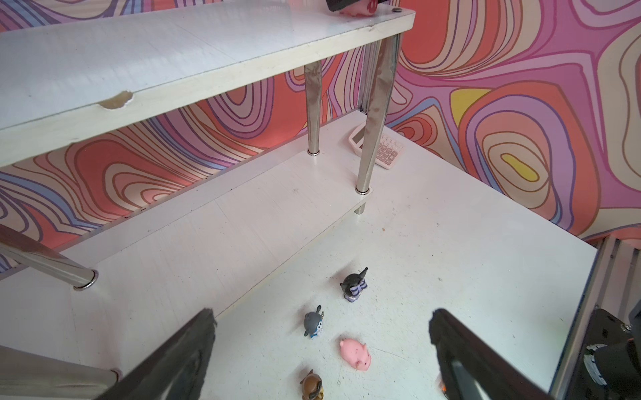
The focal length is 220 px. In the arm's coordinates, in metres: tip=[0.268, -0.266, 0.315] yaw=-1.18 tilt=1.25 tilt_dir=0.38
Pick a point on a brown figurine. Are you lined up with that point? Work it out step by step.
Brown figurine: pixel (312, 384)
Going straight down, the gripper lands at: (313, 399)
Error right in the image ≈ -0.002 m
Error up in the image ≈ 0.012 m
Image right, in the arm's axes = (cos(yaw), sin(yaw)) = (cos(-1.18), sin(-1.18)) = (0.381, -0.925)
Image up, in the arm's axes = (-sin(yaw), cos(yaw)) = (0.925, 0.381)
Move = error right × image right + error up × image up = -0.002 × (0.381, -0.925) + 0.012 × (0.925, 0.381) = (0.010, 0.006) m
Target = tip + move = (0.268, -0.266) + (0.010, 0.006) = (0.278, -0.260) m
Length of the move = √(0.010² + 0.006²) = 0.012 m
Lined up (within 0.02 m)? 0.012 < 0.02, so yes
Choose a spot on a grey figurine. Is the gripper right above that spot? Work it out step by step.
Grey figurine: pixel (312, 322)
Going straight down, the gripper lands at: (313, 399)
Error right in the image ≈ -0.004 m
Error up in the image ≈ 0.080 m
Image right, in the arm's axes = (cos(yaw), sin(yaw)) = (cos(-1.18), sin(-1.18)) = (0.381, -0.925)
Image up, in the arm's axes = (-sin(yaw), cos(yaw)) = (0.925, 0.381)
Move = error right × image right + error up × image up = -0.004 × (0.381, -0.925) + 0.080 × (0.925, 0.381) = (0.072, 0.034) m
Target = tip + move = (0.268, -0.266) + (0.072, 0.034) = (0.340, -0.232) m
Length of the move = √(0.072² + 0.034²) = 0.080 m
Lined up (within 0.02 m)? 0.080 ≥ 0.02, so no
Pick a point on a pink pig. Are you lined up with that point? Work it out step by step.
Pink pig: pixel (355, 353)
Going straight down, the gripper lands at: (313, 399)
Error right in the image ≈ 0.058 m
Error up in the image ≈ 0.046 m
Image right, in the arm's axes = (cos(yaw), sin(yaw)) = (cos(-1.18), sin(-1.18)) = (0.381, -0.925)
Image up, in the arm's axes = (-sin(yaw), cos(yaw)) = (0.925, 0.381)
Move = error right × image right + error up × image up = 0.058 × (0.381, -0.925) + 0.046 × (0.925, 0.381) = (0.065, -0.036) m
Target = tip + move = (0.268, -0.266) + (0.065, -0.036) = (0.333, -0.302) m
Length of the move = √(0.065² + (-0.036)²) = 0.074 m
Lined up (within 0.02 m)? 0.074 ≥ 0.02, so no
